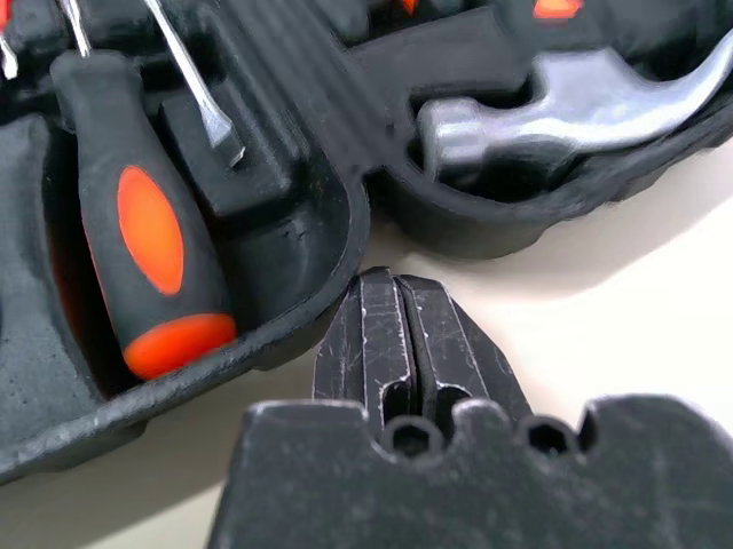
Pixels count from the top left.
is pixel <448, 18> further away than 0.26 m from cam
no
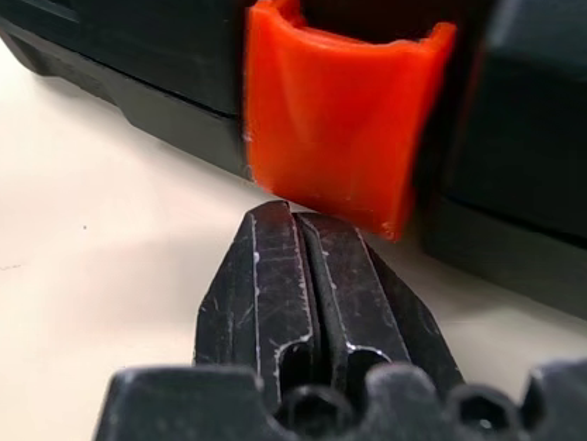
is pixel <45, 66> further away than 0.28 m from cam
no
